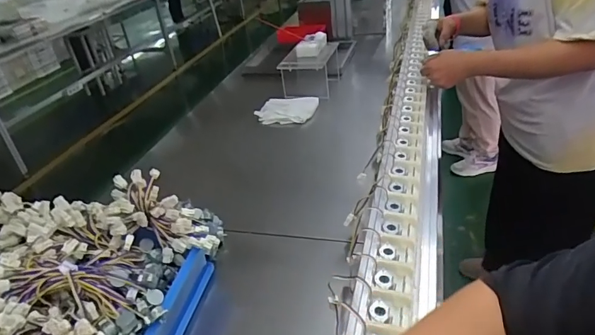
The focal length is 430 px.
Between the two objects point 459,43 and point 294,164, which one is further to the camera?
point 294,164

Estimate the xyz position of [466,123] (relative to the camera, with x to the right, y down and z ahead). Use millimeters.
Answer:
(935, -245, 2355)

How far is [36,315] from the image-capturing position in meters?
0.54

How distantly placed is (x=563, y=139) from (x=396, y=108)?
1.401 ft

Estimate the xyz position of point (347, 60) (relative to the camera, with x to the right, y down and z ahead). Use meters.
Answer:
(0.191, -0.408, 1.628)

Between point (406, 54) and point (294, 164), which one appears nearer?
point (406, 54)

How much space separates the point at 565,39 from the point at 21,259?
102.2 cm

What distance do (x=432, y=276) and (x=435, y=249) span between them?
4.9 centimetres

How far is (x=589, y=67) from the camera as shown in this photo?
85.5 centimetres

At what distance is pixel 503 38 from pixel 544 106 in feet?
0.65

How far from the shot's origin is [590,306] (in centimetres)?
25.8

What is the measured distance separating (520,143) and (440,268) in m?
0.50

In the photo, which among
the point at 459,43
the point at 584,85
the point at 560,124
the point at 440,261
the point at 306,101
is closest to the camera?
the point at 440,261

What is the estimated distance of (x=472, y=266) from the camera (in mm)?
1716

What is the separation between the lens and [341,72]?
5.179ft

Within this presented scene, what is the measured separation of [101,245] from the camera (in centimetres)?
67.6

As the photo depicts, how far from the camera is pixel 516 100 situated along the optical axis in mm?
1113

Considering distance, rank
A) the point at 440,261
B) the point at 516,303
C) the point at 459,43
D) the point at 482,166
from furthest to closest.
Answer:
1. the point at 482,166
2. the point at 459,43
3. the point at 440,261
4. the point at 516,303

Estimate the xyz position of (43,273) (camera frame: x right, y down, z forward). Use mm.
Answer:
(-342, 143, 575)

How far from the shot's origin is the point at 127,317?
571mm

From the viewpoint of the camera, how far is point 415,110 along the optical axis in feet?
3.13

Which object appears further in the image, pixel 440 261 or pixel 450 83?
pixel 450 83

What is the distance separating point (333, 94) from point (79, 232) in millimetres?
994
